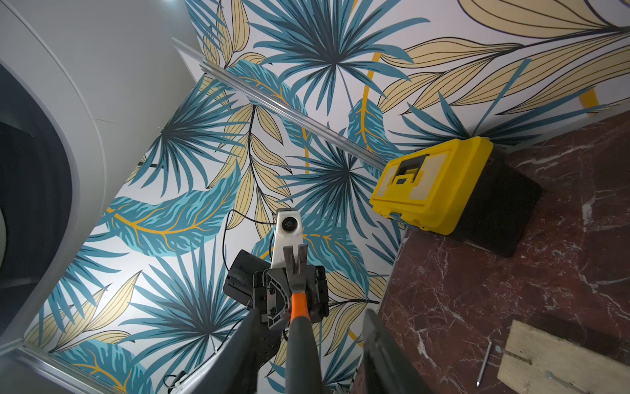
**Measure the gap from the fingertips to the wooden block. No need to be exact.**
37 cm

